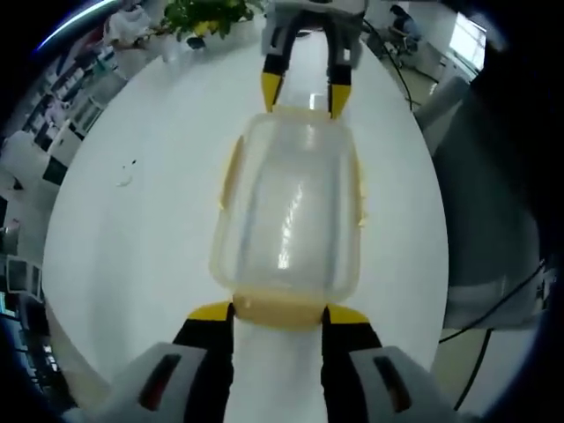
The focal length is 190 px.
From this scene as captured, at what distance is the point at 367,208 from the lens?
22.6cm

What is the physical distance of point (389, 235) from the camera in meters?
0.212

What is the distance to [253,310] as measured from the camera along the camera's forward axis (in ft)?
0.359

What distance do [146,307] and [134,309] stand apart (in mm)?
33

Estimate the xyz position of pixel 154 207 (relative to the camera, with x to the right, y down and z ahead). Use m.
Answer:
(-0.199, -0.017, 0.249)

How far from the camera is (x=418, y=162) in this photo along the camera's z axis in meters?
0.248

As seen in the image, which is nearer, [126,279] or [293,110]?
[293,110]

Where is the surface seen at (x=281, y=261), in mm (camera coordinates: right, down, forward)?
(2, 43, 182)

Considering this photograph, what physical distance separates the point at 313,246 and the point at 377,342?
12.9cm

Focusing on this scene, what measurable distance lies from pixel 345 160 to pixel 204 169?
20.3 cm

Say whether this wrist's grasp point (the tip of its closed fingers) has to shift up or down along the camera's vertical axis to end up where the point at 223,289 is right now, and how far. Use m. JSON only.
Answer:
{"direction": "down", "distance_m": 0.035}

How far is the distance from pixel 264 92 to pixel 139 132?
0.375 metres

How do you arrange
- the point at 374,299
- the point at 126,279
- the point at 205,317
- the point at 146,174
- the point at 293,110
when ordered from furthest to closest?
the point at 146,174 → the point at 126,279 → the point at 374,299 → the point at 293,110 → the point at 205,317

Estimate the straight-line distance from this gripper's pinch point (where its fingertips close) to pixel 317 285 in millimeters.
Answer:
66

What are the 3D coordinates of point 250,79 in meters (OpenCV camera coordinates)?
(-0.067, -0.323, 0.342)

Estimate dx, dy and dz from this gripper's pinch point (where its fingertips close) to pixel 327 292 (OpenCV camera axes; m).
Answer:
(0.051, 0.024, 0.049)

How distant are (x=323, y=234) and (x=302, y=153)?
0.104m

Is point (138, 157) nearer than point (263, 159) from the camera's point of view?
No

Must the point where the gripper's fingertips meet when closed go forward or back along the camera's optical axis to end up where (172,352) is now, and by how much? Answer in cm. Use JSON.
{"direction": "back", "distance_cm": 7.7}

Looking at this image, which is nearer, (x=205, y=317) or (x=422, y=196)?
(x=205, y=317)

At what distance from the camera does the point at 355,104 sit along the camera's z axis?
0.296 m

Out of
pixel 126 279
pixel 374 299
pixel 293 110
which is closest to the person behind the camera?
pixel 293 110

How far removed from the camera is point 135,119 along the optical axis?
35.2cm

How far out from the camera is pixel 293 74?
0.341 meters

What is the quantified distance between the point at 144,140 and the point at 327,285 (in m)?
0.444

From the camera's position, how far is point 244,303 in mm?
109

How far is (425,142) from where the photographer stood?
0.868 feet
